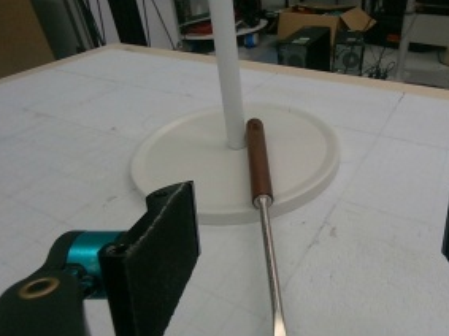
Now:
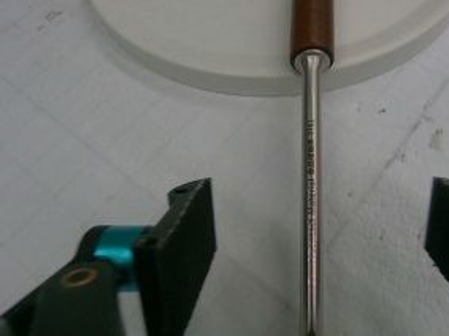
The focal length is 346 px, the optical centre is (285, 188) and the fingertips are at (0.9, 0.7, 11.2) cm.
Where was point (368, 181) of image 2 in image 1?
[300, 255]
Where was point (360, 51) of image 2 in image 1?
[287, 195]
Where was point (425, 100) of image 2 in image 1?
[325, 215]
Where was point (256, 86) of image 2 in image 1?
[233, 218]
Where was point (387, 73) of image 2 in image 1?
[304, 205]
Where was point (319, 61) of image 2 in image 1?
[266, 200]
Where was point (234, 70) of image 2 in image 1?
[221, 211]
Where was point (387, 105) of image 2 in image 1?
[305, 220]
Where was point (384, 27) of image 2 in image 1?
[298, 183]
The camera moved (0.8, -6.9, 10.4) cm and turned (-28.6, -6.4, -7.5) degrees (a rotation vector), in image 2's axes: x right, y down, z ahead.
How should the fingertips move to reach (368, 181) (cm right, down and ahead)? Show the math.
Match in image 1: (300, 255)
Lens distortion: small
Without the rotation = (300, 255) rotated by (28.6, 6.4, 7.5) degrees = (343, 82)
Shift in y = 82 - 181 = -99 px
Pixels from centre = 82 - 188 = -106 px
Depth = (focal length · move down - pixels from centre · move ahead) / shift = (346 · (-6.9) - (-106) · 10.4) / (-99) = (-2387.4 - (-1102.4)) / (-99) = -1285 / (-99) = 13.0 cm
Right of the camera = (x - centre x) · depth / focal length = (368 - 285) · 13.0 / 346 = 3.1 cm
Down from the camera = (y - centre y) · depth / focal length = (181 - 188) · 13.0 / 346 = -0.3 cm
Offset = (right, down, depth) - fingertips = (3.1, -0.3, 13.0) - (0.9, 0.7, 11.2) = (2.2, -1.0, 1.8) cm
Between the fingers? no
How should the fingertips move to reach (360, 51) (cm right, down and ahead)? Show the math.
Match in image 1: (287, 195)
Lens distortion: small
Without the rotation = (287, 195) rotated by (28.6, 6.4, 7.5) degrees = (341, 11)
Shift in y = 11 - 51 = -40 px
Pixels from centre = 11 - 188 = -177 px
Depth = (focal length · move down - pixels from centre · move ahead) / shift = (346 · (-6.9) - (-177) · 10.4) / (-40) = (-2387.4 - (-1840.8)) / (-40) = -546.6 / (-40) = 13.7 cm
Right of the camera = (x - centre x) · depth / focal length = (360 - 285) · 13.7 / 346 = 3.0 cm
Down from the camera = (y - centre y) · depth / focal length = (51 - 188) · 13.7 / 346 = -5.4 cm
Offset = (right, down, depth) - fingertips = (3.0, -5.4, 13.7) - (0.9, 0.7, 11.2) = (2.1, -6.1, 2.5) cm
Between the fingers? no
